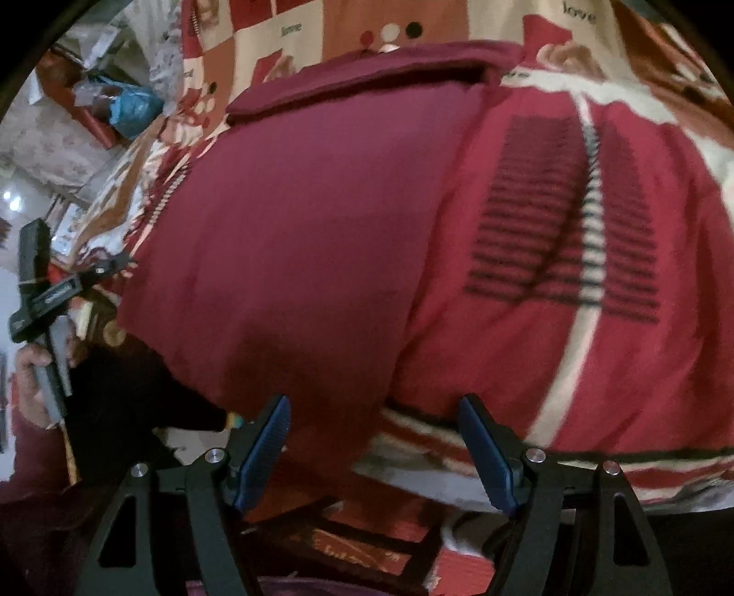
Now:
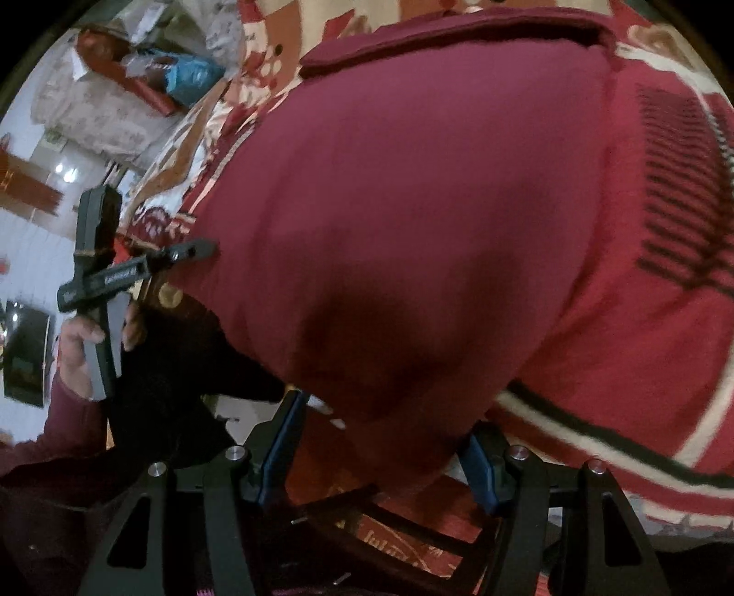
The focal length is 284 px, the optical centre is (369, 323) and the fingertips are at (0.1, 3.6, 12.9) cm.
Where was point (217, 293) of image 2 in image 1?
[156, 333]
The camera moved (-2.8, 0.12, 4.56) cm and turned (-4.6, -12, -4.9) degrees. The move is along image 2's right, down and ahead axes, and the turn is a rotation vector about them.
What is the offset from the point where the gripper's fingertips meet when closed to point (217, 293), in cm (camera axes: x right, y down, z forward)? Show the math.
Same point in image 1: (156, 333)
Lens distortion: too large to triangulate
Depth ≈ 20.5 cm
Right of the camera ≈ -12.3 cm
Down from the camera ≈ -2.5 cm
From the fingertips = (right, down, depth) − fingertips = (-12.3, -2.5, 20.5) − (0.1, 3.6, 12.9) = (-12.4, -6.1, 7.6) cm
Would the fingertips close on that exact spot? no
